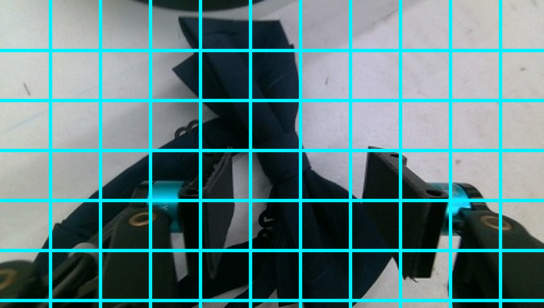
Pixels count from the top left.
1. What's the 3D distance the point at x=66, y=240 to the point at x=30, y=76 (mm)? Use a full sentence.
The point at x=66, y=240 and the point at x=30, y=76 are 77 mm apart.
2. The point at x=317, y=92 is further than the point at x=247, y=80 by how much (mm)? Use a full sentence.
Subtracting the depth of the point at x=247, y=80 from that of the point at x=317, y=92 gives 41 mm.
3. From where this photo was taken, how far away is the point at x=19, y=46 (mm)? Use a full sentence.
From the lens, the point at x=19, y=46 is about 117 mm away.
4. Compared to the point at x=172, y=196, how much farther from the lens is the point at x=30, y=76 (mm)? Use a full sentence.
In this image, the point at x=30, y=76 is behind the point at x=172, y=196 by roughly 47 mm.
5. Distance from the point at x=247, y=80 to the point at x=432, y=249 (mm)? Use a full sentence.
A straight line from the point at x=432, y=249 to the point at x=247, y=80 would be 71 mm long.
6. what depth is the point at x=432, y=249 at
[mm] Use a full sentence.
The point at x=432, y=249 has a depth from the camera of 66 mm.
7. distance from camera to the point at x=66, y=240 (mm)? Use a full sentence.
The distance between the lens and the point at x=66, y=240 is 84 mm.
